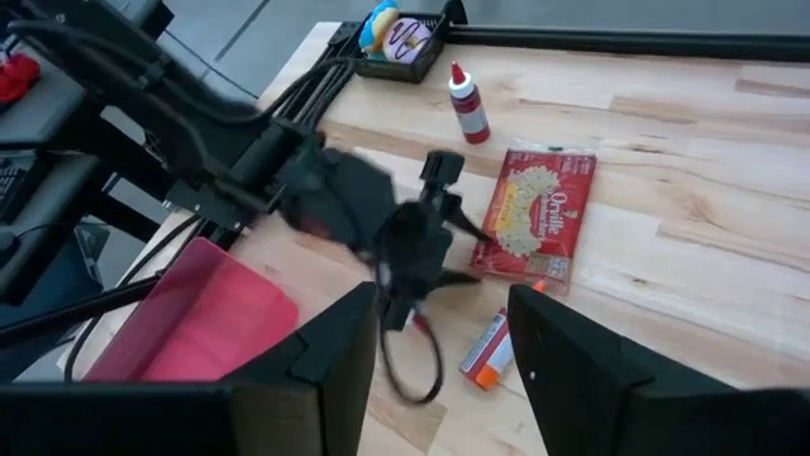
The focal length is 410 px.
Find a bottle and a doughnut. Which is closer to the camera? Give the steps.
Bottle: at (465, 96), depth ≈ 48.5 cm
Doughnut: at (409, 32), depth ≈ 63.0 cm
Depths: 48.5 < 63.0
Closer to the camera: bottle
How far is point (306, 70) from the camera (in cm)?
77.3
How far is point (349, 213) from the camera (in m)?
0.30
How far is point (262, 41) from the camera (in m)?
2.78
